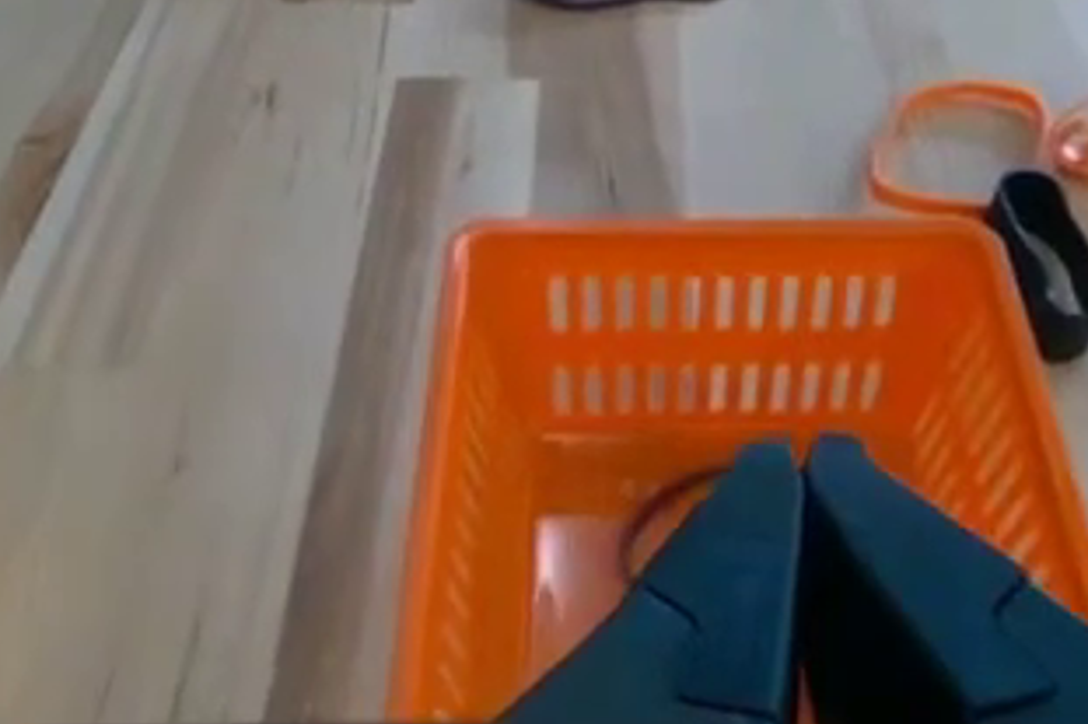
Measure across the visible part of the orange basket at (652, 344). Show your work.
Real span ≈ 11.3 cm
Edge pixels: (417, 482), (1047, 392)
Span in the image = √((1047 − 417)² + (482 − 392)²) = 636 px
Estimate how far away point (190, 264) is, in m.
0.295
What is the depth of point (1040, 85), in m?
0.365
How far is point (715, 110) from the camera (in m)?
0.348
